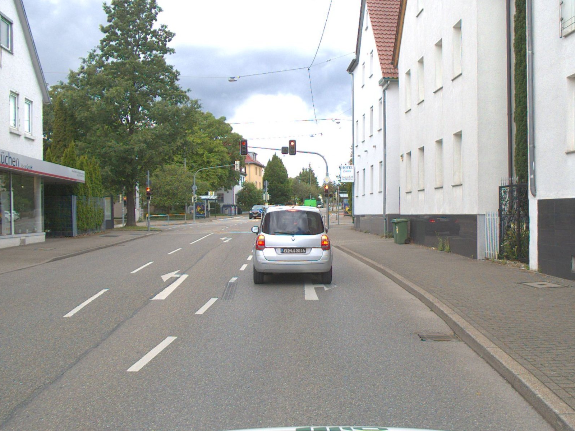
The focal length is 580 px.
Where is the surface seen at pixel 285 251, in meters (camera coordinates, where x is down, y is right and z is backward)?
(0.67, -0.04, -11.45)

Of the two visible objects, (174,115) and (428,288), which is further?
(174,115)

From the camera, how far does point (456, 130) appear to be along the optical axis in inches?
671

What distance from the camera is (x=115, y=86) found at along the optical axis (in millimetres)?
42575

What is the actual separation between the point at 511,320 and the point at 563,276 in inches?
181

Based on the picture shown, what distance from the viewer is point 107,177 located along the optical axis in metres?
41.6

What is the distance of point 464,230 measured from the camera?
16.5 m

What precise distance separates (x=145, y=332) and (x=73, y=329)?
1179mm

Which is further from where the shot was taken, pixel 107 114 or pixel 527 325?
pixel 107 114

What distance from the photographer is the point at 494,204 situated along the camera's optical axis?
15303 millimetres

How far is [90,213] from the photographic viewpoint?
33.9 meters

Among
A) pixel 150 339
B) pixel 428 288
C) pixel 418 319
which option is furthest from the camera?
pixel 428 288

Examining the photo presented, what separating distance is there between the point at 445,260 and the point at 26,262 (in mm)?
12963

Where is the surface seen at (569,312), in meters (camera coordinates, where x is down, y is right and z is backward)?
(1.27, 3.86, -7.81)

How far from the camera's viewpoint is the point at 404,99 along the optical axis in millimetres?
23246

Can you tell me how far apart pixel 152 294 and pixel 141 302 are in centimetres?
113

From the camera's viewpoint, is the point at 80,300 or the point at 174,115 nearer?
the point at 80,300

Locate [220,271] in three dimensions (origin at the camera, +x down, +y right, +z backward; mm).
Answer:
(1330, -1663, -14459)

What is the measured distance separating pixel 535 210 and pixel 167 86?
130 ft

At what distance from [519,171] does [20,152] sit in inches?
777

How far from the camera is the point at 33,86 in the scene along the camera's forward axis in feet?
85.3

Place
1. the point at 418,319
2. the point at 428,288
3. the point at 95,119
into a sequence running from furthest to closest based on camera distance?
the point at 95,119 > the point at 428,288 > the point at 418,319

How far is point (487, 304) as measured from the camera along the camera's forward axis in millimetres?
8650
